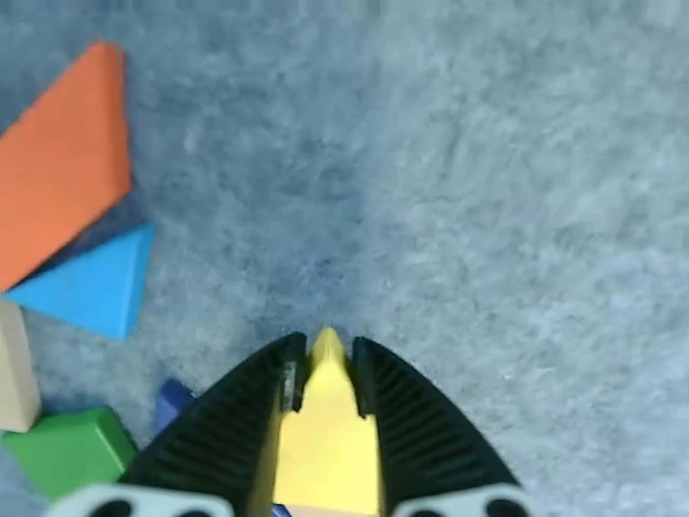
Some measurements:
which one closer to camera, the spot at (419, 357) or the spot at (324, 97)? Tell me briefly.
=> Should be the spot at (324, 97).
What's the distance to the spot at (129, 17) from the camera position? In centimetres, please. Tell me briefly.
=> That's 10.1 cm.
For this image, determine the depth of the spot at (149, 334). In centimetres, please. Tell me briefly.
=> Roughly 14.1 cm.
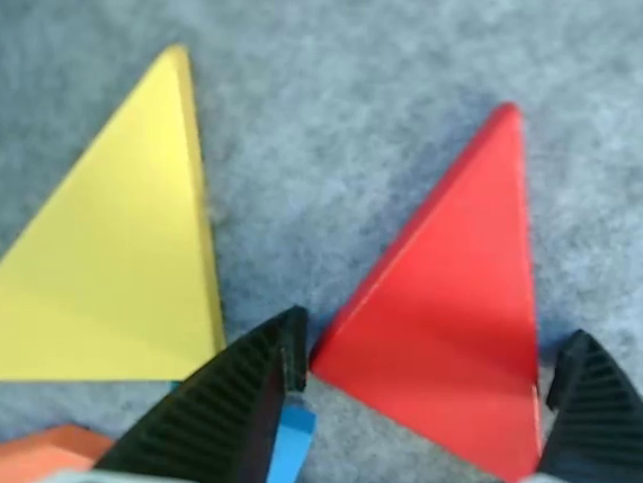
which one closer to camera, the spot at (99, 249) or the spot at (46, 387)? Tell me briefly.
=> Should be the spot at (99, 249).
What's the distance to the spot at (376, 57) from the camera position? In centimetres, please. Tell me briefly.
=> That's 9.3 cm.
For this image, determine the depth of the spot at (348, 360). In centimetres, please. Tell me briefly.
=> Roughly 11.0 cm.
